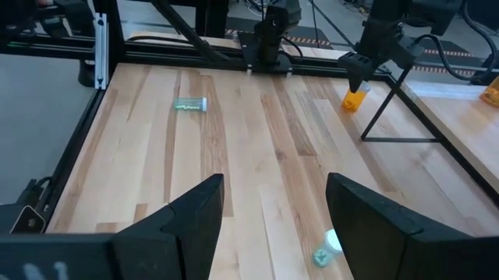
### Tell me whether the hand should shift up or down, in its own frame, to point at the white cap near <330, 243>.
down

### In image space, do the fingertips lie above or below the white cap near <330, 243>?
above

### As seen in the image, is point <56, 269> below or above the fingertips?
below

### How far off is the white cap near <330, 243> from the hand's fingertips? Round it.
9 in

